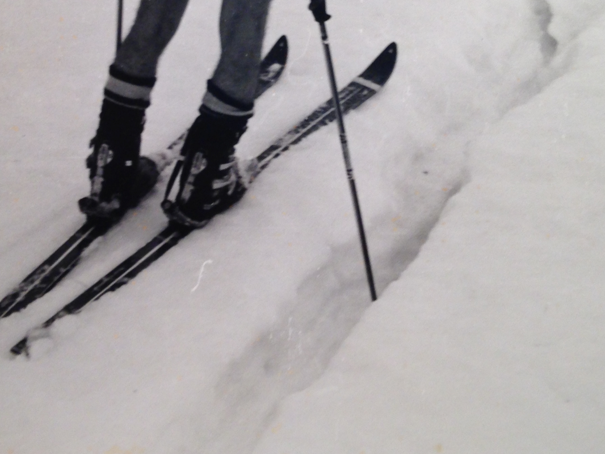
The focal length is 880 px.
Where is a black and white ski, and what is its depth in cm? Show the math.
Pixel: (252, 172)
Endpoints: (14, 353), (395, 57)
Size in pixels = √((395 − 14)² + (353 − 57)²) = 482 px
Physical size ≈ 137.3 cm
Distance = focal length × physical size ÷ size in pixels = 880 × 137.3 ÷ 482 = 250.7 cm
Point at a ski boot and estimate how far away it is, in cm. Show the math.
Pixel: (118, 162)
Endpoints: (111, 220), (125, 104)
Size in pixels = √((125 − 111)² + (220 − 104)²) = 117 px
Physical size ≈ 29.9 cm
Distance = focal length × physical size ÷ size in pixels = 880 × 29.9 ÷ 117 = 224.9 cm
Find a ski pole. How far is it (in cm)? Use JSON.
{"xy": [342, 139], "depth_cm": 231.8}
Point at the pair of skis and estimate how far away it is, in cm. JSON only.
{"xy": [176, 230], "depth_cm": 232.3}
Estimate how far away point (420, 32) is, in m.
2.85
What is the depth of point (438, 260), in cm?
216.9
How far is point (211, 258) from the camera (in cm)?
223.3
